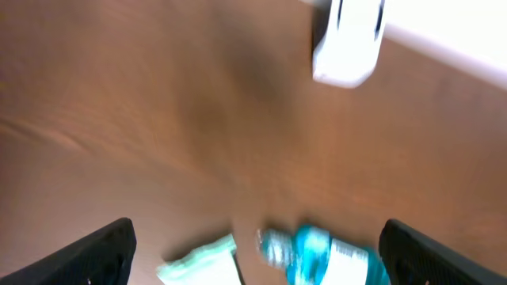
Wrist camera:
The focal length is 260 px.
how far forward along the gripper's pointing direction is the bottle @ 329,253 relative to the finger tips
16.3 cm

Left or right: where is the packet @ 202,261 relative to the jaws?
left

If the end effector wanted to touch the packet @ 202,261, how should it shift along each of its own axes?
left 6.3 cm / down 19.1 cm / forward 14.2 cm

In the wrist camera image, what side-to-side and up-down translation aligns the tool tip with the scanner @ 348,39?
right 13.6 cm / up 4.3 cm

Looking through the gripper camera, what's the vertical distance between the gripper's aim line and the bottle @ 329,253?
down 20.1 cm

